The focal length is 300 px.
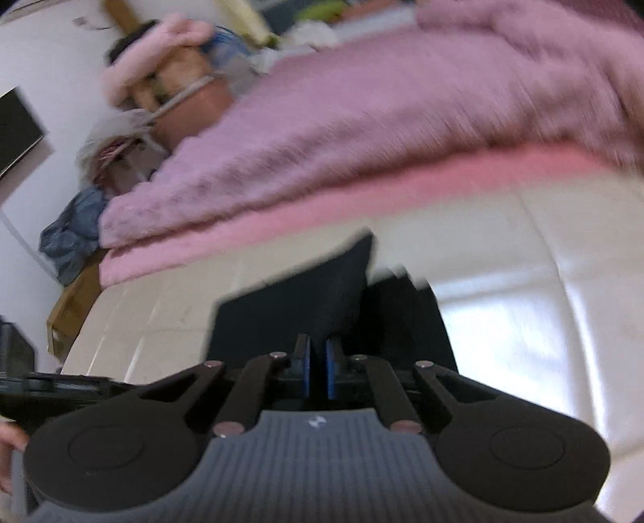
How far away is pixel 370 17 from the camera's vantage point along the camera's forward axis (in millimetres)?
1583

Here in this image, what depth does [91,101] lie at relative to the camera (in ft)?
4.592

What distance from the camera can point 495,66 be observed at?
1.559 feet

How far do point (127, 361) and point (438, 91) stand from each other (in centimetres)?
68.9

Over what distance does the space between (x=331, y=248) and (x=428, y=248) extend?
0.431 feet

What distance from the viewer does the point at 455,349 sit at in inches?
9.40

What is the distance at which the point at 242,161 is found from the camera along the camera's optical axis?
0.500m

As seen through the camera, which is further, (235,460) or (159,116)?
(159,116)

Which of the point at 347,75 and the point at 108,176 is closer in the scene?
the point at 347,75

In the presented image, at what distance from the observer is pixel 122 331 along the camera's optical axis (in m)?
0.525

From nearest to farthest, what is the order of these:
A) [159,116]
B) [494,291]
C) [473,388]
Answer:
[473,388], [494,291], [159,116]

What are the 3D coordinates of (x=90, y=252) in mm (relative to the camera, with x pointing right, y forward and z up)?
(-1158, 1222, 102)

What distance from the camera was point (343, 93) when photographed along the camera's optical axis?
63.6 cm

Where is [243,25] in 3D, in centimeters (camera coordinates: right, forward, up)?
(-56.3, 166.5, 186.5)

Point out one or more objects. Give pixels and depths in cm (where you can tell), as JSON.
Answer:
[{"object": "blue cloth", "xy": [73, 233], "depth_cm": 113.2}, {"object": "pants", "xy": [322, 298]}]

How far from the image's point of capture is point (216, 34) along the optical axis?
63.81 inches

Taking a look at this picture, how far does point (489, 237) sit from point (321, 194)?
10.63 inches

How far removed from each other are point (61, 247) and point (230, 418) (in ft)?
5.273
